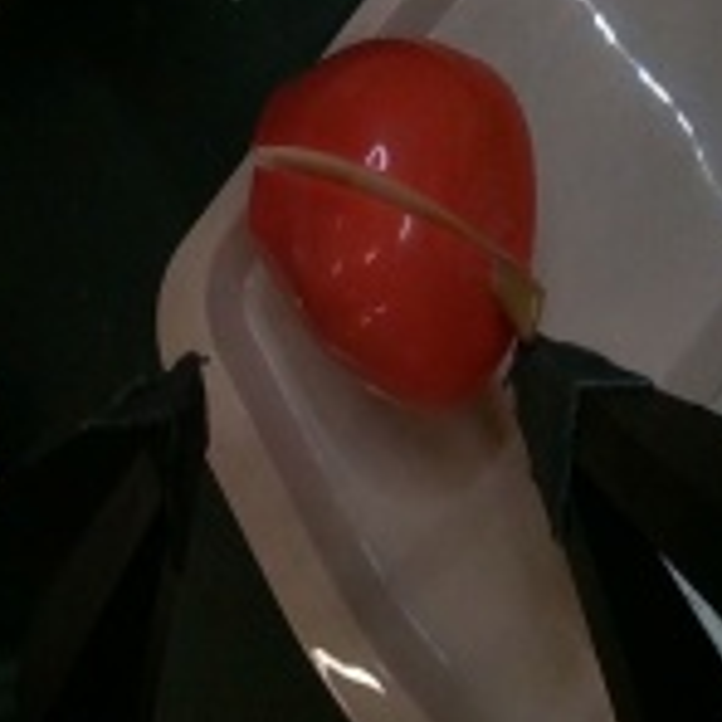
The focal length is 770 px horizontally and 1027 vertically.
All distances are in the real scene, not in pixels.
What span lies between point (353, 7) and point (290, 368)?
2.63 inches

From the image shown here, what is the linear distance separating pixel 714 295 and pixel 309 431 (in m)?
0.091

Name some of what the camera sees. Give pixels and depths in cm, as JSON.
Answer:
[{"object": "apple", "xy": [407, 221], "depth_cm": 13.1}, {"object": "pink plate", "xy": [700, 65], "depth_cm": 16.8}]

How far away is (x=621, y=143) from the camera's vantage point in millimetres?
170

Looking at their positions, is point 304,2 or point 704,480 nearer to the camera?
point 704,480

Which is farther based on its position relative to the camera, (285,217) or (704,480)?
(285,217)

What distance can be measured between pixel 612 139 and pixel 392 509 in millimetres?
79

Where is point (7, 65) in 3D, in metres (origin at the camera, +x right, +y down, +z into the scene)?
(-0.095, -0.059, 0.196)

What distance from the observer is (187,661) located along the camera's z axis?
0.606ft

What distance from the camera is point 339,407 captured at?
0.180 meters

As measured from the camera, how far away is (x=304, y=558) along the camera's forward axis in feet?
0.548

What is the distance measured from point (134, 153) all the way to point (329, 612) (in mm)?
97

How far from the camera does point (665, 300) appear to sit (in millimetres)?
168

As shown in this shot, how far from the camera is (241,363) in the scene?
0.569 ft

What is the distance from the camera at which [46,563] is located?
0.081 metres

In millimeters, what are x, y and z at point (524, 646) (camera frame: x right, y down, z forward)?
(35, 46, 171)

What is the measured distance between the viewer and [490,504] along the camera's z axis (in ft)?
0.569

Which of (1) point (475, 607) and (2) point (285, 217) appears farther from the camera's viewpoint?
(1) point (475, 607)
